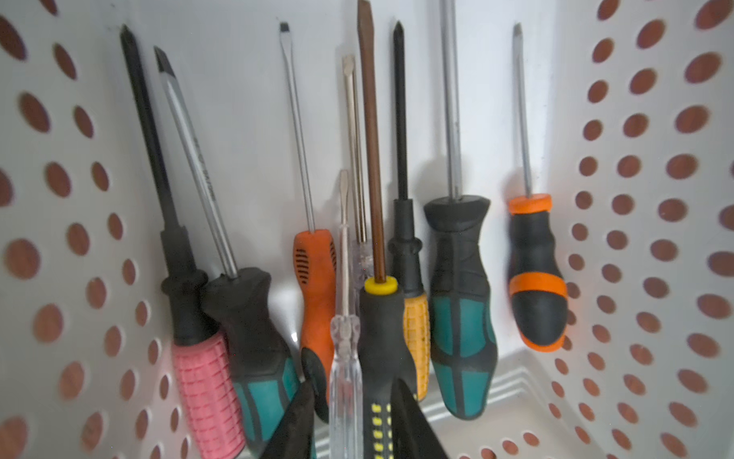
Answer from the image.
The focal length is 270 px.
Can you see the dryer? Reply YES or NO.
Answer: NO
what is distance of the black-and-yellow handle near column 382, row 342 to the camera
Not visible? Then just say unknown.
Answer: ~10.8 centimeters
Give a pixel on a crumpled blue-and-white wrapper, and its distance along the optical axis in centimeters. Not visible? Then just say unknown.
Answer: unknown
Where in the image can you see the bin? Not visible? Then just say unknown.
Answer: column 643, row 196
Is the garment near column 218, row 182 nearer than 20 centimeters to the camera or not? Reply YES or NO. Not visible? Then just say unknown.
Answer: unknown
